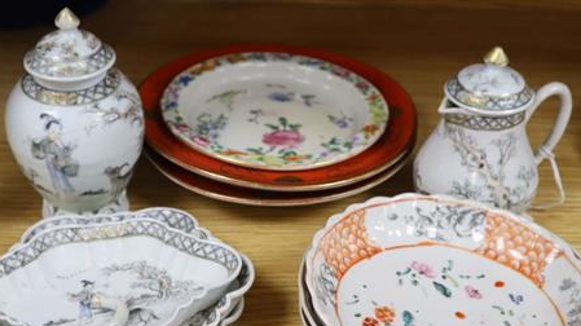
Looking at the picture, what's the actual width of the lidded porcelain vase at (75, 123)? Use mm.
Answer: approx. 95 millimeters
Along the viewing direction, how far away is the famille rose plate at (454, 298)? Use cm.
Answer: approx. 93.7 centimeters
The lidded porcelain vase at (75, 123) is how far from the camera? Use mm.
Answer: approx. 916 millimeters
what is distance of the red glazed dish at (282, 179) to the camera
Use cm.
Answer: approx. 98.1 centimeters
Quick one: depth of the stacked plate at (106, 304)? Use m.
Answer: approx. 0.894 meters
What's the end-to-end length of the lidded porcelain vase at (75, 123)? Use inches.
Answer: approx. 5.5 inches
